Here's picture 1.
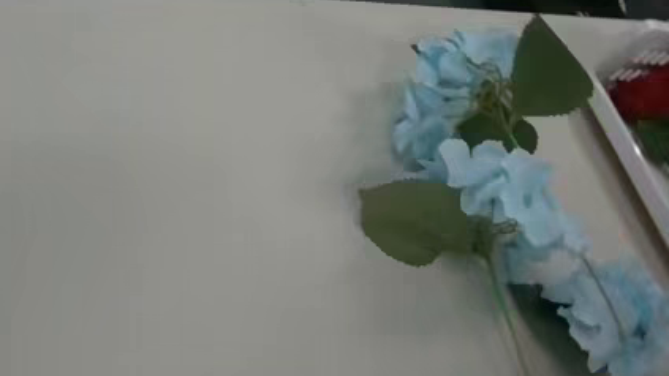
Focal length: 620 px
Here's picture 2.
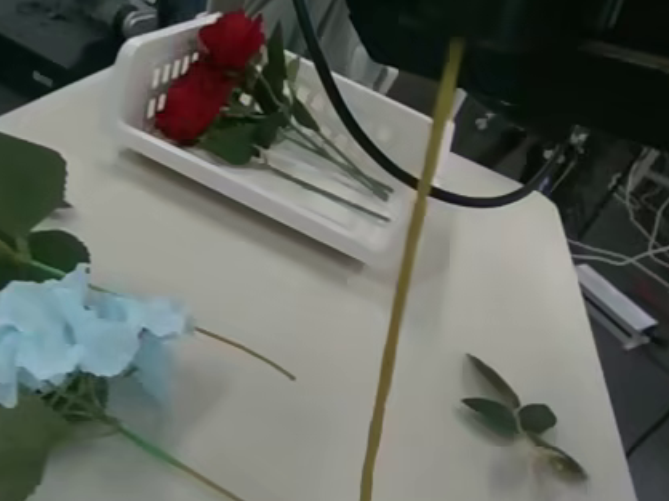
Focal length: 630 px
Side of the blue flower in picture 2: left.
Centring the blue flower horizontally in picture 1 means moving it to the left.
